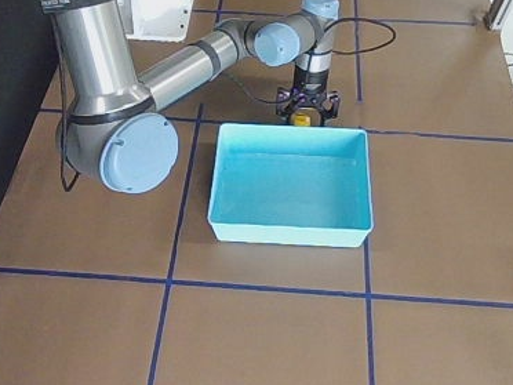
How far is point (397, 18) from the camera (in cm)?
146.9
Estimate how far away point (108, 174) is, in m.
0.691
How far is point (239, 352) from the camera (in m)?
0.948
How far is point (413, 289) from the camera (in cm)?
101.4
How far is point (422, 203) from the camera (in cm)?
112.5
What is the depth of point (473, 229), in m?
1.088
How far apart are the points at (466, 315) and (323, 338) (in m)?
0.284
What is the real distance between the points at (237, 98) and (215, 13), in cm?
32.7
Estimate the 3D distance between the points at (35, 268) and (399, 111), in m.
0.903
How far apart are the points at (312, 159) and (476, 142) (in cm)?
39.9
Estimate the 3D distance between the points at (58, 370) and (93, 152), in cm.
48.8
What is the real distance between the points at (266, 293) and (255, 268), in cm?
5.5
